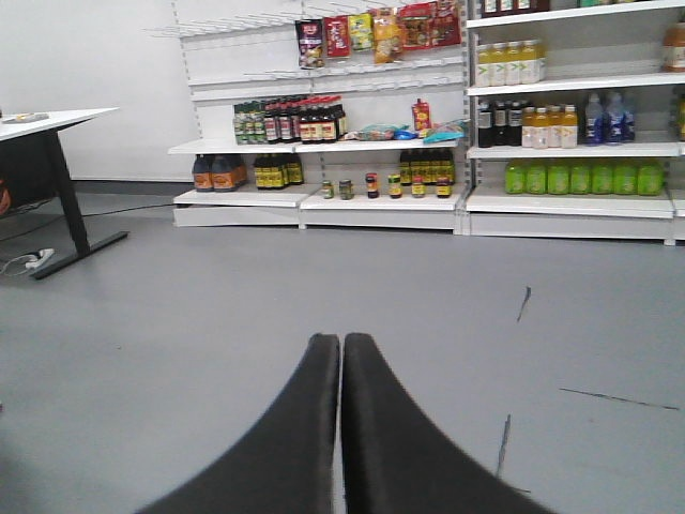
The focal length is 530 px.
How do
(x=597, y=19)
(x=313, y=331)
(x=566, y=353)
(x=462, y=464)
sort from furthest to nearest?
(x=597, y=19) → (x=313, y=331) → (x=566, y=353) → (x=462, y=464)

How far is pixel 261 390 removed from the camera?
1.659m

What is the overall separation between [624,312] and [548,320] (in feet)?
0.860

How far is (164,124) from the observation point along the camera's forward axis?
3.641m

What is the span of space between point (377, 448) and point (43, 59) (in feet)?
14.589

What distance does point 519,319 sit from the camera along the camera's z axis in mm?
1876

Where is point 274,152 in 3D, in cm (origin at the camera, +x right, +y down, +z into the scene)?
(-39.5, -53.6, 321.3)

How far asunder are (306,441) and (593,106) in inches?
103.57

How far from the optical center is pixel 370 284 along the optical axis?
2.262 meters

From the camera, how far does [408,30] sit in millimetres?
2730

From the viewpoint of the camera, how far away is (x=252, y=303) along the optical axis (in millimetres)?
2216

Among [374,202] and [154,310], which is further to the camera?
[374,202]

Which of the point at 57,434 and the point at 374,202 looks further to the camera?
the point at 374,202

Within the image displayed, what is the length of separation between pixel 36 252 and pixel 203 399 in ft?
6.334

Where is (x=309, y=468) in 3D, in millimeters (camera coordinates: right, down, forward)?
(-4, 29, 67)

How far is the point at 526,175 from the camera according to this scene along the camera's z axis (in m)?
2.615

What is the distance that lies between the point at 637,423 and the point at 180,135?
315.8cm

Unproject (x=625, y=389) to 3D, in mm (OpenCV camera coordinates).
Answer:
(795, 413, 1483)

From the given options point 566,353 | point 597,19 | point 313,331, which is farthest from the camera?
point 597,19

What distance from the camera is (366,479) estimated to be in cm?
6.6

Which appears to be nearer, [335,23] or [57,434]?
[57,434]

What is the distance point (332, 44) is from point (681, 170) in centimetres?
185.1

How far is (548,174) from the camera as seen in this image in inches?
101.24
